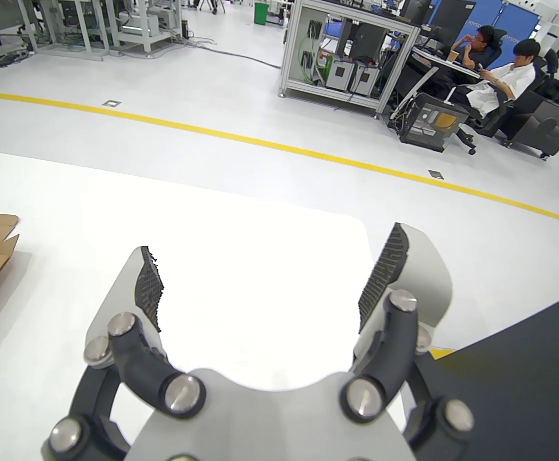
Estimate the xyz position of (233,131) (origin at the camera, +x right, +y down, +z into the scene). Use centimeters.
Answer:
(-38.7, -80.3, 199.4)

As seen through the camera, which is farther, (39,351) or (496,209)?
(496,209)

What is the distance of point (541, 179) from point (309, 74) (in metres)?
2.776

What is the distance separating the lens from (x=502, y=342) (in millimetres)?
661

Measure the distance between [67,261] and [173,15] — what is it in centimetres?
458.8

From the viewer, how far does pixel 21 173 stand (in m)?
0.432

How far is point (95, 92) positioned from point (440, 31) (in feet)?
10.466

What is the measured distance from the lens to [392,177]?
1.890 metres

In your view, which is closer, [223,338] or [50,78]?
[223,338]

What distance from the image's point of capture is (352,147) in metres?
2.120

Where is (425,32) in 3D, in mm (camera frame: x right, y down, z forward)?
(1368, -1867, 2155)

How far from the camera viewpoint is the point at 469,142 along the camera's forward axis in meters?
2.523

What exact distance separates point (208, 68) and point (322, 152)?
2.117 m

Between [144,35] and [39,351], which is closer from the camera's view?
[39,351]

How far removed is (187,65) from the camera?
9.767ft

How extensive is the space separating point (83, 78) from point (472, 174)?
12.984ft

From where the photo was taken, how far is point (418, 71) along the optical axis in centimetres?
233.8

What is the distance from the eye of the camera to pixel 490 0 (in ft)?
12.114

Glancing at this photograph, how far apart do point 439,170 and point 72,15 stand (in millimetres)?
4846

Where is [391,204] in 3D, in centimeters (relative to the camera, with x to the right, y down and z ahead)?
(77.0, -17.5, 166.0)

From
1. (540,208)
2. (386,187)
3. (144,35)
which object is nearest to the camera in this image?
(386,187)

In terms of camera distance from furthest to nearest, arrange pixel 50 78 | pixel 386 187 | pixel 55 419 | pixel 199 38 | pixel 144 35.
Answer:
pixel 199 38, pixel 144 35, pixel 50 78, pixel 386 187, pixel 55 419

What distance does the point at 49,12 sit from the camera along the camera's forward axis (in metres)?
2.754
